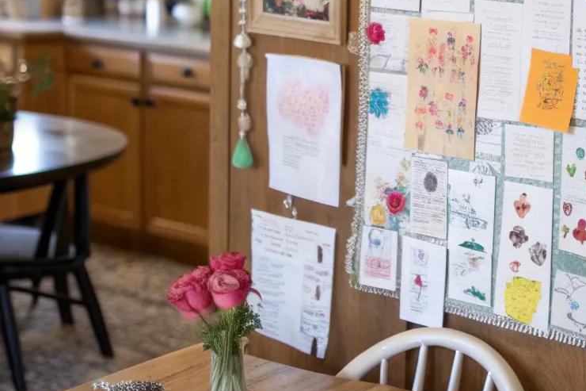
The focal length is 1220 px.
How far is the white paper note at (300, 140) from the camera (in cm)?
224.8
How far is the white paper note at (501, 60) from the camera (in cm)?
198.4
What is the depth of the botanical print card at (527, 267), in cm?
197.3
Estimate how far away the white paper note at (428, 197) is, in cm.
208.0
